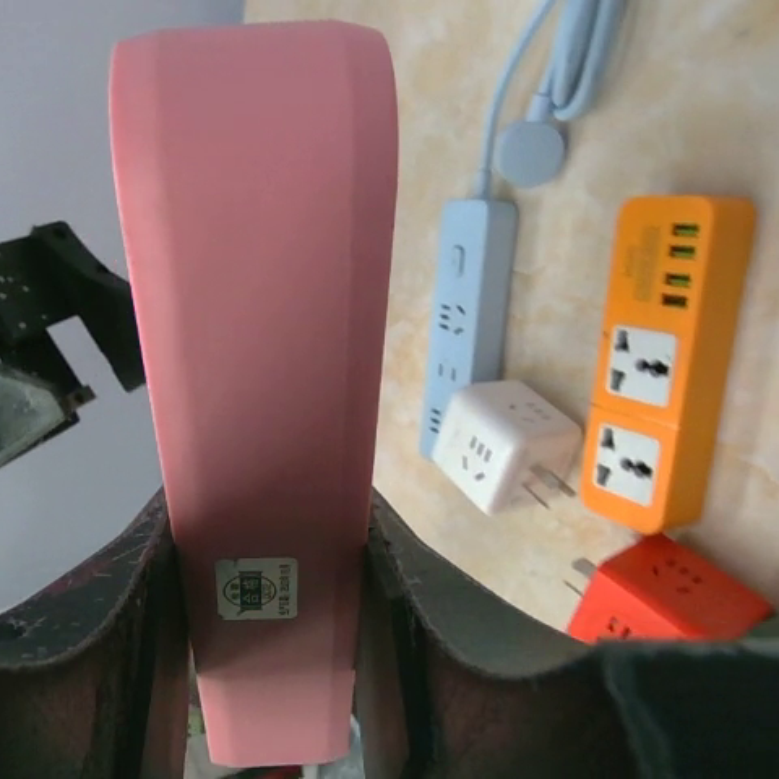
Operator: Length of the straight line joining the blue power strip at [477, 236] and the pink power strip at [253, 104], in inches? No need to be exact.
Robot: 15
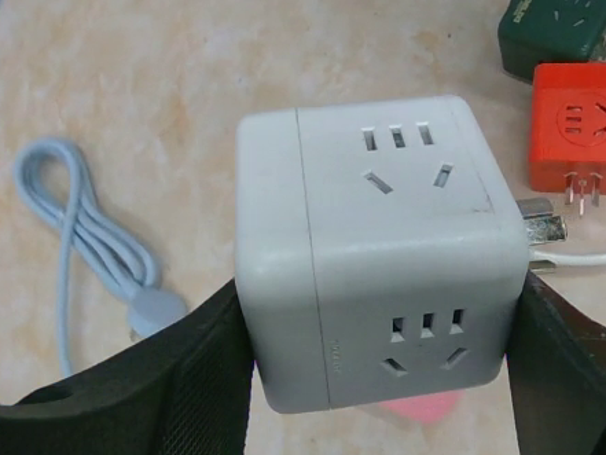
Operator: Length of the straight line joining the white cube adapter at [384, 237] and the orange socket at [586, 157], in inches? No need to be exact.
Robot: 9
